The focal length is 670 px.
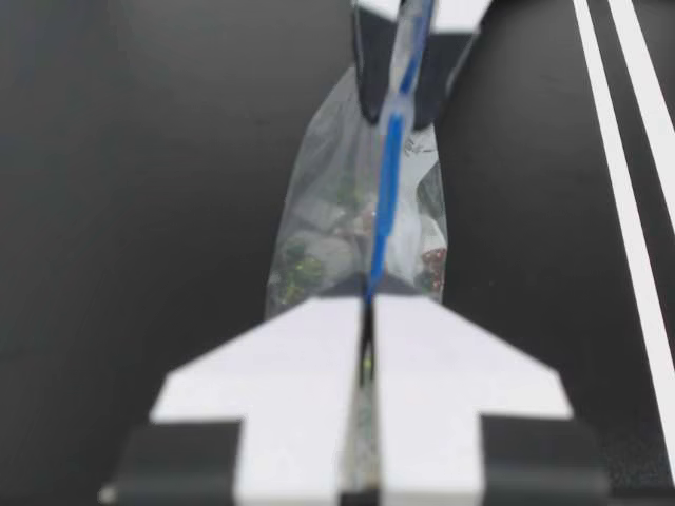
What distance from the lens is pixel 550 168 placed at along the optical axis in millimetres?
374

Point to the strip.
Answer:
[387,179]

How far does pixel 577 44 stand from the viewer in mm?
458

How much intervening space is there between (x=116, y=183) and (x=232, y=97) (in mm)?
91

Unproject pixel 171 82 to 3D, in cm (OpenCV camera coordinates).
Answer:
(-11.3, -10.1, 40.6)

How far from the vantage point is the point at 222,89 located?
405 mm

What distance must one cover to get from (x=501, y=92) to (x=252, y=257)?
198 millimetres

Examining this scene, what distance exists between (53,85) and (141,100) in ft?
0.182

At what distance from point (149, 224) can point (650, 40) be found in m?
0.360

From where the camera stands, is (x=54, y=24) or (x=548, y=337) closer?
(x=548, y=337)

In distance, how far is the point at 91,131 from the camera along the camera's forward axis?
37.4cm

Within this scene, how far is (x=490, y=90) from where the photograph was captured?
1.374 feet

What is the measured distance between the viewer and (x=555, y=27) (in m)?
0.471

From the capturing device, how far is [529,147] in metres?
0.386

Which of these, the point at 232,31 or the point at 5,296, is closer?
the point at 5,296

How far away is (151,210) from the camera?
13.29 inches

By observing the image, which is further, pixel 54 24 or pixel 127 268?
pixel 54 24

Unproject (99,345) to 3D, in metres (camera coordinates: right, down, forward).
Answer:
(-0.110, 0.041, 0.286)
